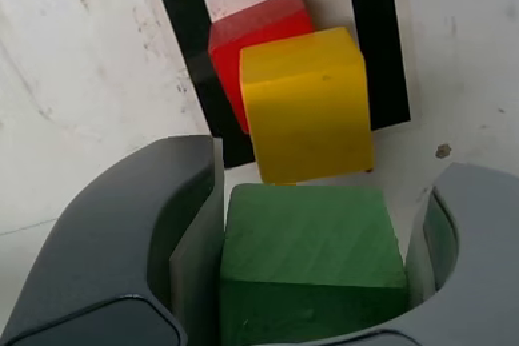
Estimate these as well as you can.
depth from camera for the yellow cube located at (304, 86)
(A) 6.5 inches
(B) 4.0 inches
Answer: A
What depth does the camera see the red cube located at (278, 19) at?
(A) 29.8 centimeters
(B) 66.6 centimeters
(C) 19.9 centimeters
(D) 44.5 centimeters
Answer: C
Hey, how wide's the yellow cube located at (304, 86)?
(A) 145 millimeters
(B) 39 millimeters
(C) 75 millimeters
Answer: B
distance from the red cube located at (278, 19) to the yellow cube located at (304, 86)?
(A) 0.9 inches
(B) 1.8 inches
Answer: B
